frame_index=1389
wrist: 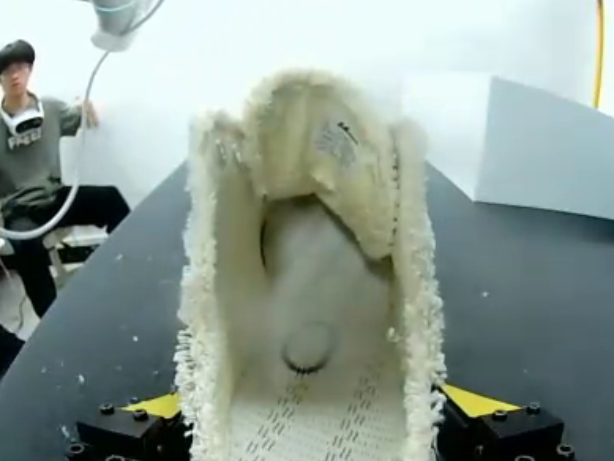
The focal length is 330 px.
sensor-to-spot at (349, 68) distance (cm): 144.7
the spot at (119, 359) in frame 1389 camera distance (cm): 13.9
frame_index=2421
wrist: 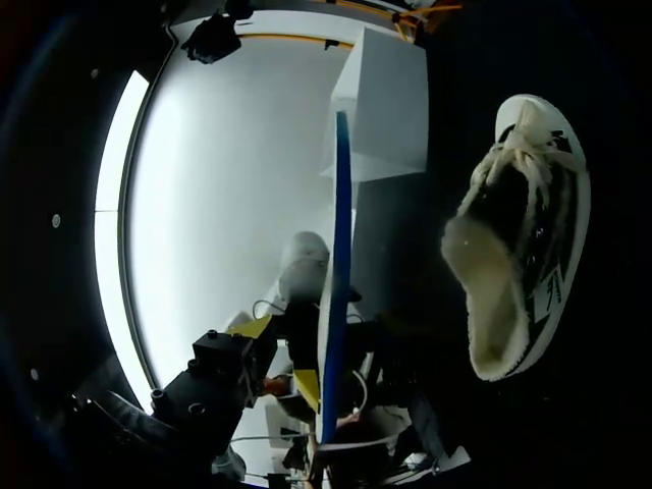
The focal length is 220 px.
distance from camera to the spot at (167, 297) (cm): 151.1
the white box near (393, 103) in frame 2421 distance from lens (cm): 30.3
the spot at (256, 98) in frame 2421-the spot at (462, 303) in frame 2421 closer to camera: spot at (462, 303) in frame 2421
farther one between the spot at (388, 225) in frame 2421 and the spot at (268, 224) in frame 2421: spot at (268, 224) in frame 2421
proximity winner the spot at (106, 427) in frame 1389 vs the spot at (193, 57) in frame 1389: spot at (106, 427) in frame 1389
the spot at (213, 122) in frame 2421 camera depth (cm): 139.3
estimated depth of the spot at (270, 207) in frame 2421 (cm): 156.6
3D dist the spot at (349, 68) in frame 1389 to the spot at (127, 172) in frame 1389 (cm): 121.9
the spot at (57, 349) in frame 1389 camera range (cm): 14.0
